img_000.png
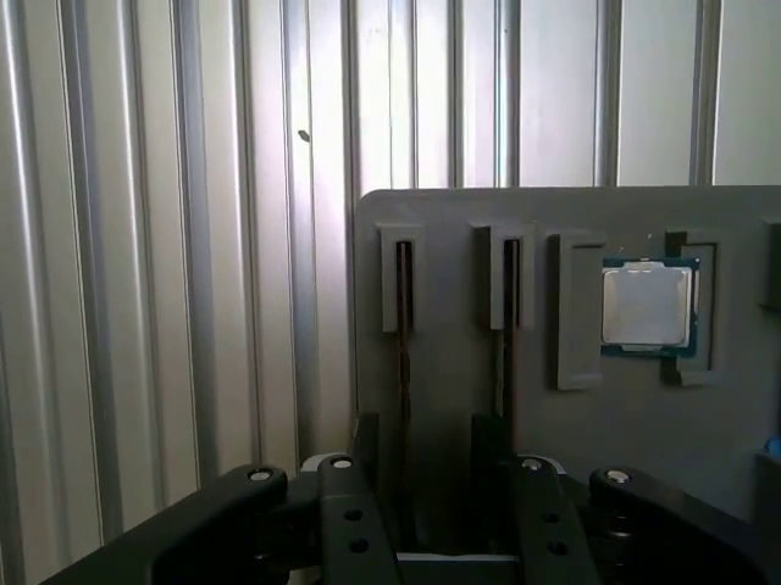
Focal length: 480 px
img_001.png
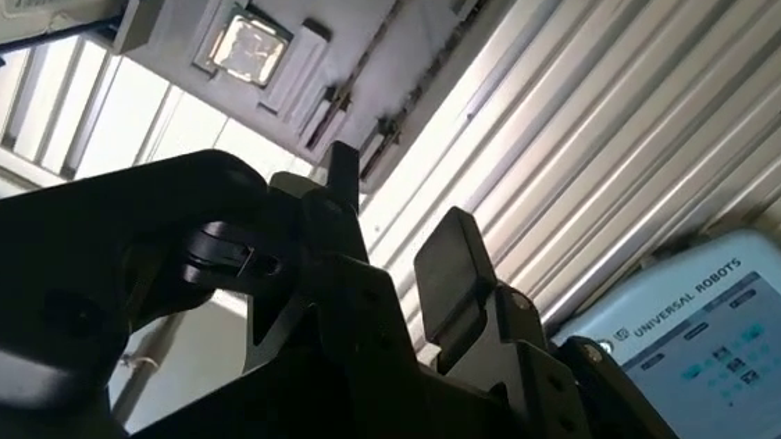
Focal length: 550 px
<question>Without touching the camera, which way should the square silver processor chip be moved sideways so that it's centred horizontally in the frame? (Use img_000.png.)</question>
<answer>left</answer>
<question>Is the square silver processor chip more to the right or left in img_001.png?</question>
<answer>left</answer>
